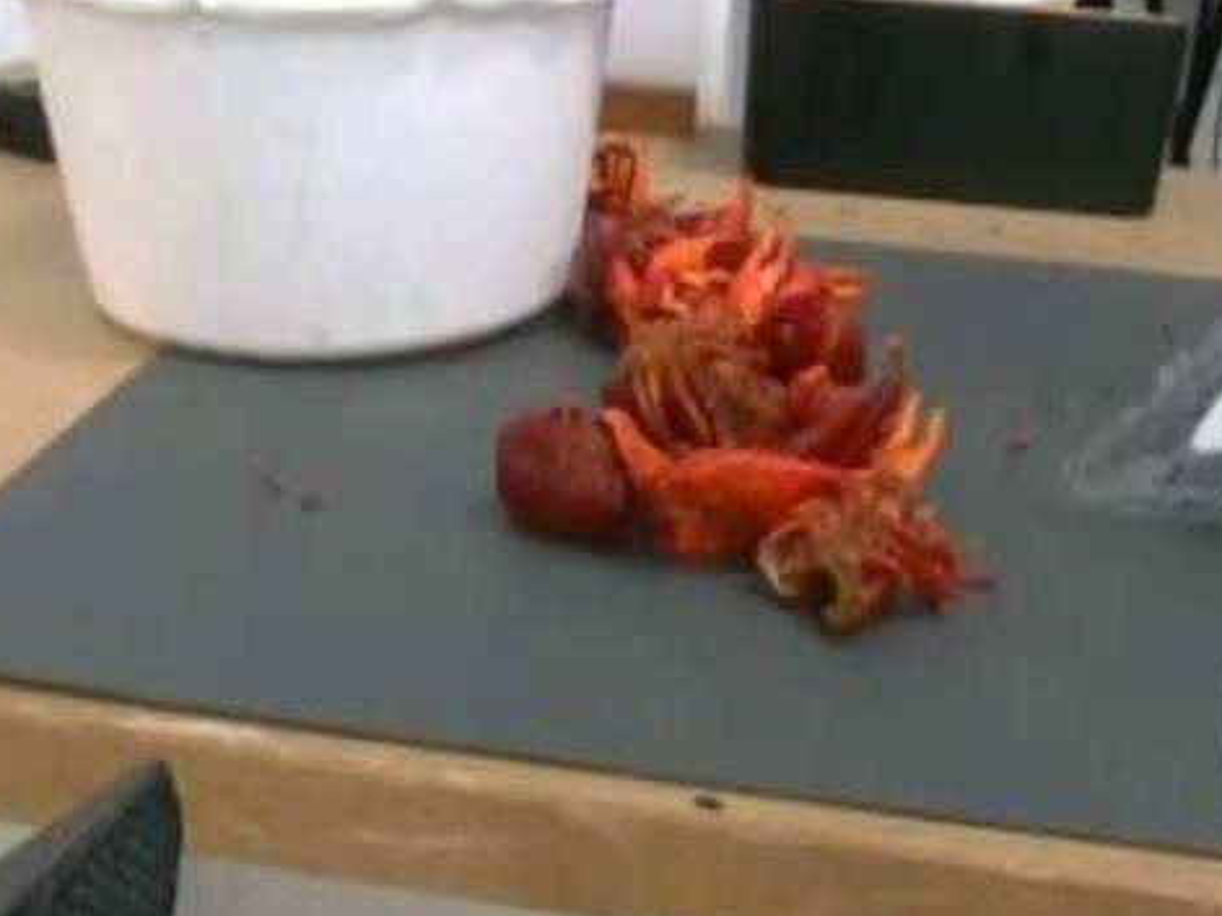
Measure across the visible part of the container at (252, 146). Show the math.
Actual size ≈ 18.1 cm
Edges: (55, 146), (590, 146)
Size in the image = 590 − 55 = 535 px
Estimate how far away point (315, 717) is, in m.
0.263
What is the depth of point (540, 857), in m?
0.255
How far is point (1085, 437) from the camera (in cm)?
41.0
